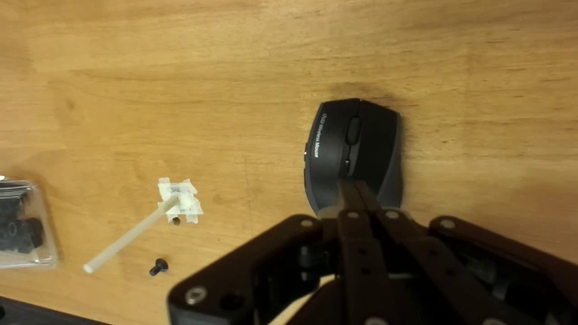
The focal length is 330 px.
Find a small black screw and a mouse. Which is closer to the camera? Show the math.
Small black screw: at (161, 265), depth ≈ 34.5 cm
Mouse: at (354, 141), depth ≈ 21.4 cm
Comparison: 21.4 < 34.5
Answer: mouse
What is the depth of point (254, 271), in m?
0.095
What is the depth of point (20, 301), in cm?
46.0
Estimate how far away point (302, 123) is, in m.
0.255
